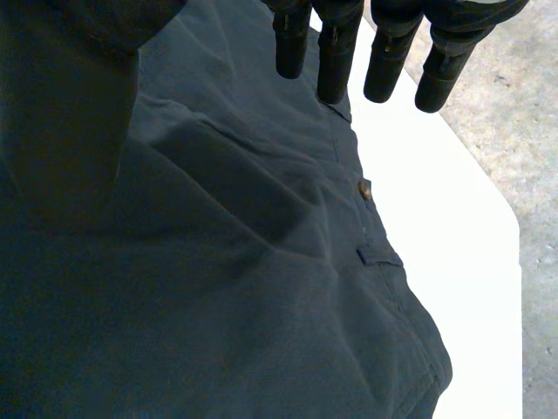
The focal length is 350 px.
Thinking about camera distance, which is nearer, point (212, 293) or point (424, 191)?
point (212, 293)

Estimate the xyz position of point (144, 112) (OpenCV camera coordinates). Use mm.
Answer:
(-71, -51, 185)

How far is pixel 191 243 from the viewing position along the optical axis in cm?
13.4

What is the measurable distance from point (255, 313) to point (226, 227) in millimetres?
37

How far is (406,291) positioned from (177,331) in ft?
0.674

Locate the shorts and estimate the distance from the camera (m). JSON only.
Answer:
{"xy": [262, 289], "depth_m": 0.143}

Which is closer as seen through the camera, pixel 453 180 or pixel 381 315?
pixel 381 315

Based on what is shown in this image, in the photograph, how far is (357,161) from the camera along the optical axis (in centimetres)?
33.8

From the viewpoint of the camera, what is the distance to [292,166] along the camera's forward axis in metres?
0.245

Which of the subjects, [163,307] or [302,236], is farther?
[302,236]

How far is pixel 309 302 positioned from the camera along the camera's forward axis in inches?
6.27

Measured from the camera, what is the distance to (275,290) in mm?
147

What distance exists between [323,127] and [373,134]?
120mm

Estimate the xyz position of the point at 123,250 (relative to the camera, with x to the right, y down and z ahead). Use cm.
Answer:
(-5.4, 1.5, 12.1)

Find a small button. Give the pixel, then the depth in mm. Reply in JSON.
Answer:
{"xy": [365, 188], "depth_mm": 316}

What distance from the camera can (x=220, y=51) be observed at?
251mm

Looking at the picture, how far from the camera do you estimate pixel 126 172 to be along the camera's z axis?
0.133 meters

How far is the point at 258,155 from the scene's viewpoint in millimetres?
234

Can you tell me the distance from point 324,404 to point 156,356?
0.077 m
